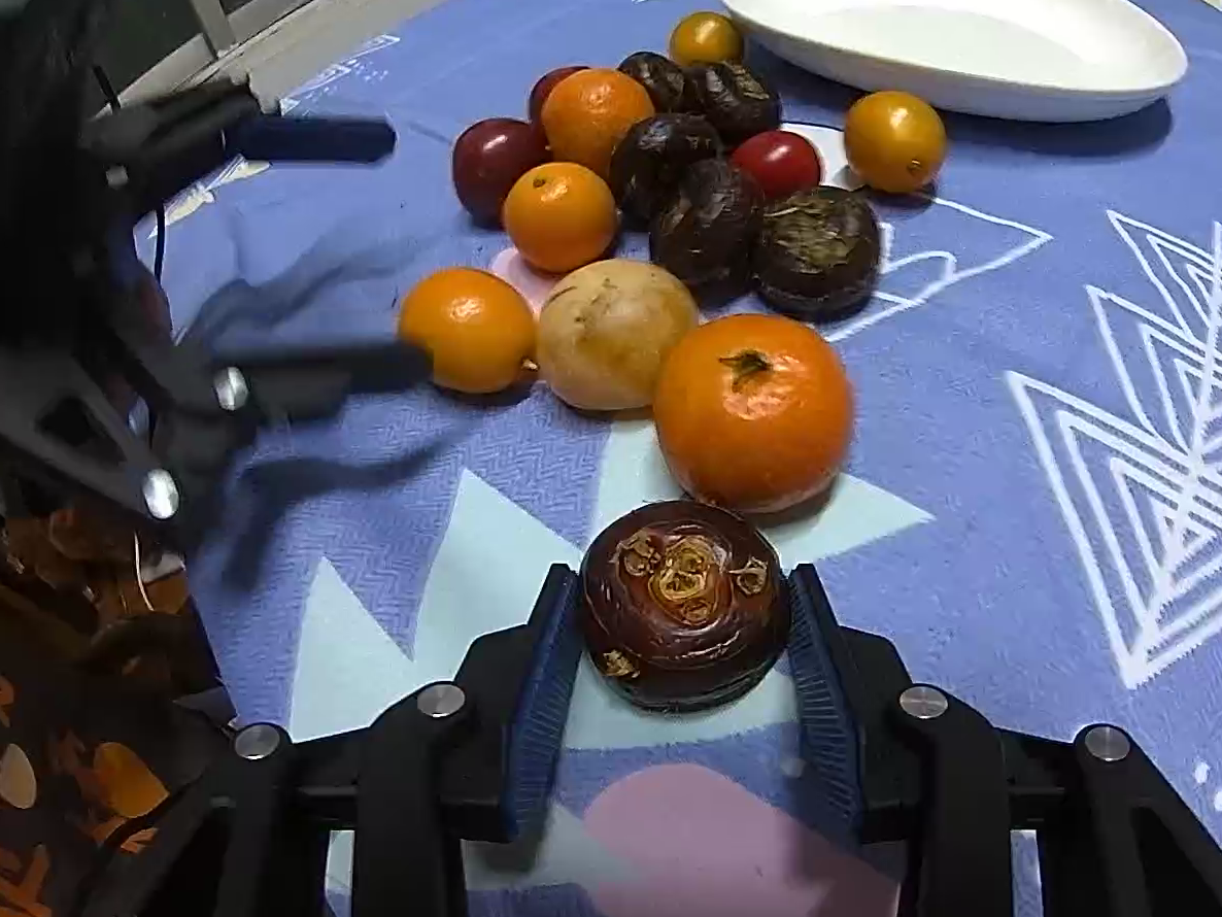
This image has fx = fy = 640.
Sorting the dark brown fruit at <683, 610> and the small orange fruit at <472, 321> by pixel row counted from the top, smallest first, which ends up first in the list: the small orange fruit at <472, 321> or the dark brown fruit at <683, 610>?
The small orange fruit.
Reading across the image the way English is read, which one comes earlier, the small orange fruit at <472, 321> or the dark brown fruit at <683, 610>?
The small orange fruit.
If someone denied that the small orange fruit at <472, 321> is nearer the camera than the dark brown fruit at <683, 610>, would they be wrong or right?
Right.
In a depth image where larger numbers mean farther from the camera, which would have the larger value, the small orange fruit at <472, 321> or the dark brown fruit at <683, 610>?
The small orange fruit.
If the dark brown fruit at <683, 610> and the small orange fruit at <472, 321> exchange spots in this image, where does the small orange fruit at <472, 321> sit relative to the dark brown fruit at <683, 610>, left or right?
Right.
